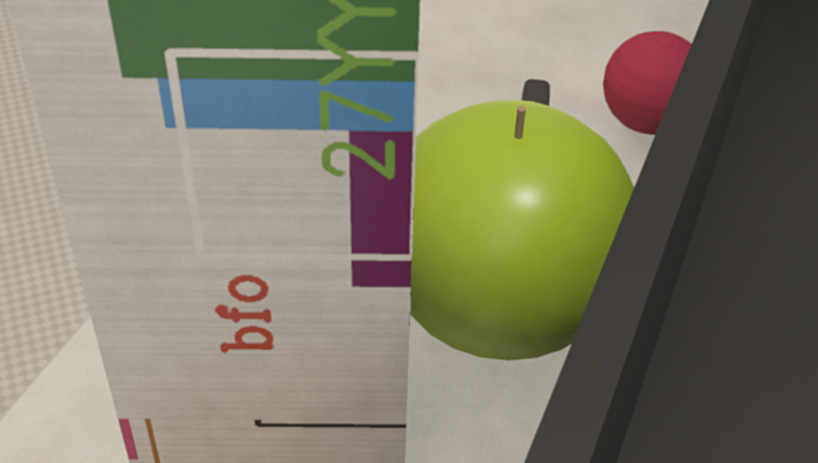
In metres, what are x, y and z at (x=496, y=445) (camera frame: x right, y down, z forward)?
(0.026, 0.064, 0.342)

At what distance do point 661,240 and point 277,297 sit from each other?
80 mm

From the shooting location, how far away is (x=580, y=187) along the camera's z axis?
0.322 m

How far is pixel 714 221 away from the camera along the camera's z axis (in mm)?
410

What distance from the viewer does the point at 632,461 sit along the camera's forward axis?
336 millimetres

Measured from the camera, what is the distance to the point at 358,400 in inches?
10.09

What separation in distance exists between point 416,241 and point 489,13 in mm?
208

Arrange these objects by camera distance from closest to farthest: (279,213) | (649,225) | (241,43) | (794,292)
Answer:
(241,43), (279,213), (649,225), (794,292)

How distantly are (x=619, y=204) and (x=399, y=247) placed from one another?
4.90 inches

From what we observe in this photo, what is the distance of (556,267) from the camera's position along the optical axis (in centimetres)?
31.7

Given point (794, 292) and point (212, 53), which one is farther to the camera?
point (794, 292)

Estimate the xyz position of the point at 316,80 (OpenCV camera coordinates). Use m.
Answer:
(-0.016, -0.026, 0.194)

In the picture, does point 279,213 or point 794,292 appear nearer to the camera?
point 279,213

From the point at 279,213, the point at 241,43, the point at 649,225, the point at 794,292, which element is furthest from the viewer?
the point at 794,292

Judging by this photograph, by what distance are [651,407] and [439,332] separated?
70 mm

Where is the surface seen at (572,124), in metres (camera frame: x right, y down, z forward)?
(0.049, -0.032, 0.339)

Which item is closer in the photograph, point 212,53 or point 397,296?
point 212,53

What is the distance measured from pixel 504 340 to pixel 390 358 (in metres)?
0.090

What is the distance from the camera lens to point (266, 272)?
0.227 metres

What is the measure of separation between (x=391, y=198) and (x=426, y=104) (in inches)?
9.86

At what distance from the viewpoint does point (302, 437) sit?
0.266 meters

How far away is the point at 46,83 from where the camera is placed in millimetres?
194

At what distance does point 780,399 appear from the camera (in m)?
0.353
